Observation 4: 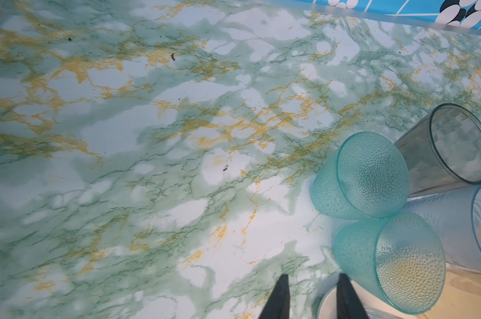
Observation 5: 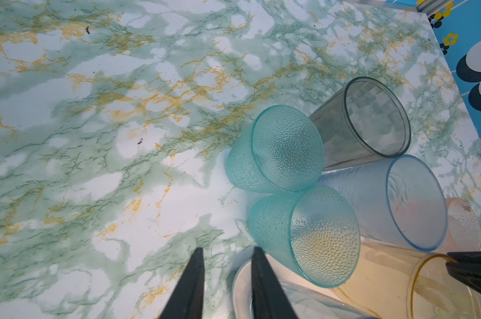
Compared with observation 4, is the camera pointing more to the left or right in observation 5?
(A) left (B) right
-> B
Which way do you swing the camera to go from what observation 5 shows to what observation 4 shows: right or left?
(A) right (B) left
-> B
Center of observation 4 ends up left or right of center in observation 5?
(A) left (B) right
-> A
